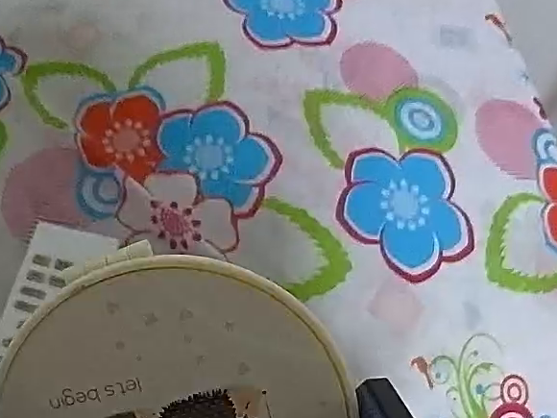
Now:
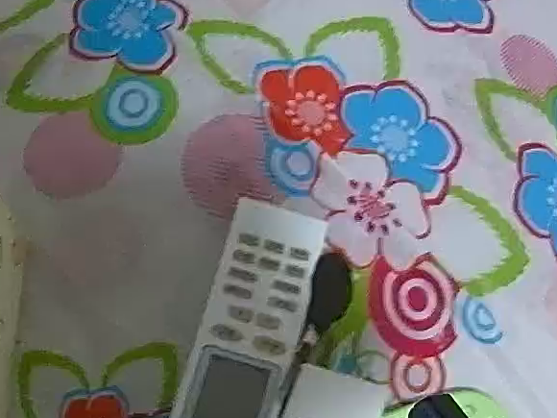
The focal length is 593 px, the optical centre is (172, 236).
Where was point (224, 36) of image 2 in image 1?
[55, 76]
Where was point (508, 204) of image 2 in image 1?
[330, 211]
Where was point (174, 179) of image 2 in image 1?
out of view
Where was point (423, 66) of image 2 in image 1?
[250, 85]
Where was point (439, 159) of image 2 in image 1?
[254, 173]
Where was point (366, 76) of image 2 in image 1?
[186, 100]
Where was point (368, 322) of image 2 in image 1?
hidden
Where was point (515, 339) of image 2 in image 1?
hidden
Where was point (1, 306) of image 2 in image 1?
out of view
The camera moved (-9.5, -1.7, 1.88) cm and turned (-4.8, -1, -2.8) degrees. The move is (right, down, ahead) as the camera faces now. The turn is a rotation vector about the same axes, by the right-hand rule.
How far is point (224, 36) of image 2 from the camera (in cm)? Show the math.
In image 1: (55, 76)
Lens distortion: too large to triangulate
Depth by eye ≈ 34.4 cm
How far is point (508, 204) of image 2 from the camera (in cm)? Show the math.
In image 1: (330, 211)
Lens distortion: too large to triangulate
Depth by eye ≈ 29.4 cm
